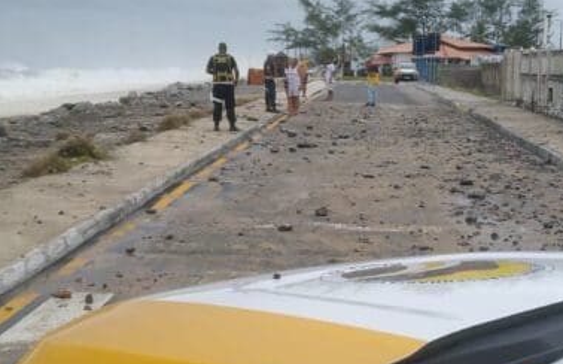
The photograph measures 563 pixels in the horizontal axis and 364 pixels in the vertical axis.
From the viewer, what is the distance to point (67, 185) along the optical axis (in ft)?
40.6

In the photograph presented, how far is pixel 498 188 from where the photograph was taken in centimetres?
1281

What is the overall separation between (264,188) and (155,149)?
4893 mm

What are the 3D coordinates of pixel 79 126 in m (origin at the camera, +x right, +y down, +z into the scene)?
(-5.20, -1.43, 25.36)

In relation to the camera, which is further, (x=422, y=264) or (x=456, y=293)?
(x=422, y=264)

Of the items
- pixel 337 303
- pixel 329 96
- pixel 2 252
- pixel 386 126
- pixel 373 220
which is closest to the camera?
pixel 337 303

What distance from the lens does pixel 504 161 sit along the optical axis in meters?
16.6

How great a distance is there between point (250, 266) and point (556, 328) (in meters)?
5.98

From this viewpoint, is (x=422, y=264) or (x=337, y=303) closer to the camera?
(x=337, y=303)

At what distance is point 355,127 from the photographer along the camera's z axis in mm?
24432

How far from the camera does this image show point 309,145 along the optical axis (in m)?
18.9

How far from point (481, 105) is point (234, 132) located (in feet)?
52.1

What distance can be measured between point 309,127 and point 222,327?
72.5 feet

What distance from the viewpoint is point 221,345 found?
6.47 ft

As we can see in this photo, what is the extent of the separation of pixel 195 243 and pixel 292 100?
2047cm

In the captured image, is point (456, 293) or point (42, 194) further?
point (42, 194)

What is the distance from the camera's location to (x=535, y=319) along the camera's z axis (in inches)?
78.9

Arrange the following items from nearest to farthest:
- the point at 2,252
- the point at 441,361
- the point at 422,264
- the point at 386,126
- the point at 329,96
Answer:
the point at 441,361 → the point at 422,264 → the point at 2,252 → the point at 386,126 → the point at 329,96

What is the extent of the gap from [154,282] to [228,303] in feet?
16.9

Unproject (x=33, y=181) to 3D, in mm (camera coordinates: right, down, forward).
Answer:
(-3242, -5, 12872)

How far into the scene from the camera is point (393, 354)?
1.76m

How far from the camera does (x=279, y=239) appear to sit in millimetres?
9067

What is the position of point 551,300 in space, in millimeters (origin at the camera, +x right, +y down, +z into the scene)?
(593, 260, 2095)
